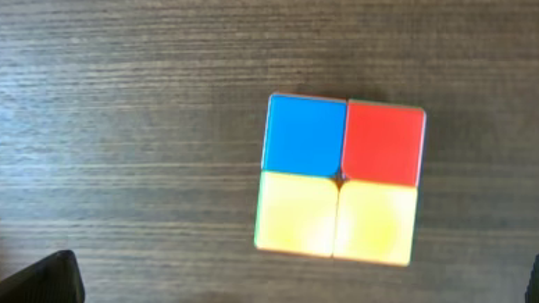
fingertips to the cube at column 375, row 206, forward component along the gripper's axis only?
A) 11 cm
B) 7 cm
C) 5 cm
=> C
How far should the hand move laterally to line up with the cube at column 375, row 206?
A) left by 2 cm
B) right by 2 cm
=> B
